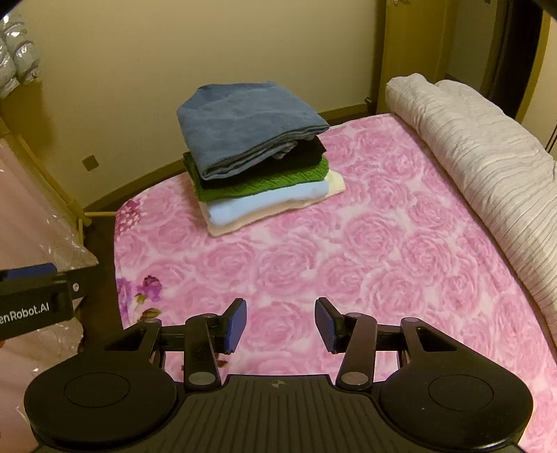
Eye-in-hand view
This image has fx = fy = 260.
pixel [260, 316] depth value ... 0.46 metres
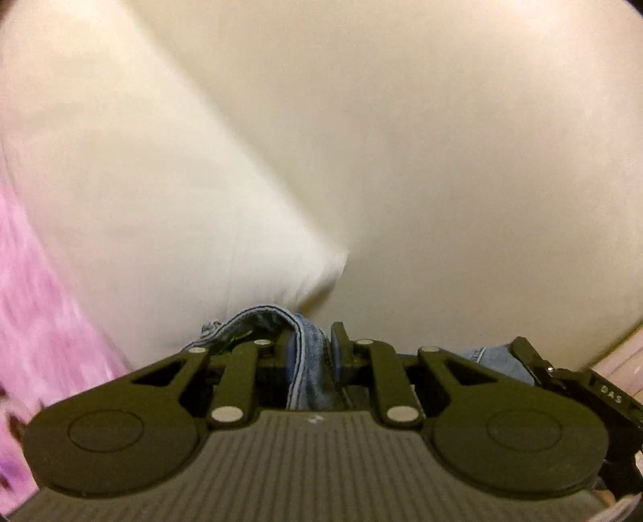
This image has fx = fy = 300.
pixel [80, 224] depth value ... 0.33 metres
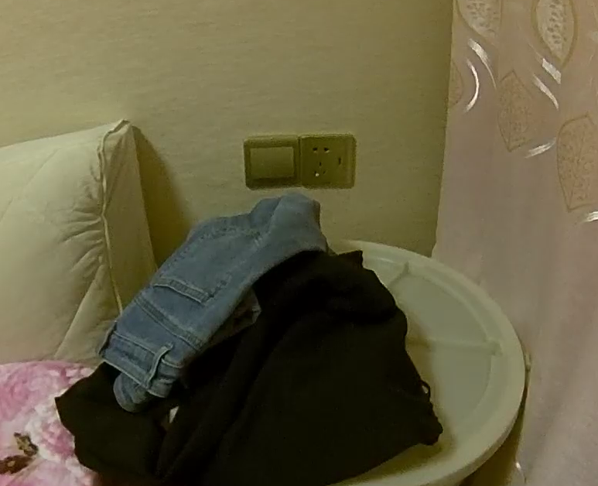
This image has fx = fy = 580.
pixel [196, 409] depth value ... 0.65 metres
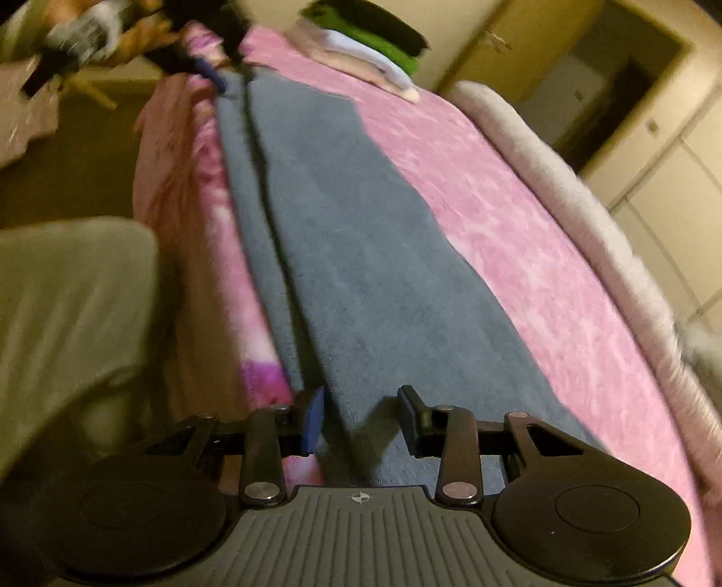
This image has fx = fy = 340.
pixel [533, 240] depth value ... 0.54 metres
